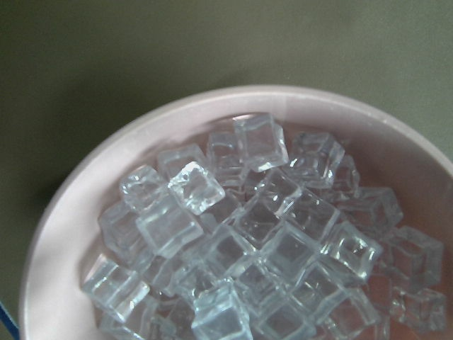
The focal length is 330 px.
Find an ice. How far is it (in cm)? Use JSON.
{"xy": [260, 136], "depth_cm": 16.0}
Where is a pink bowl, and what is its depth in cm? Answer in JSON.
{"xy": [393, 157], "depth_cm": 14.6}
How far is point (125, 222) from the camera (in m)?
0.171
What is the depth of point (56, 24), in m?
0.208
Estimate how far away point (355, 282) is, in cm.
17.1
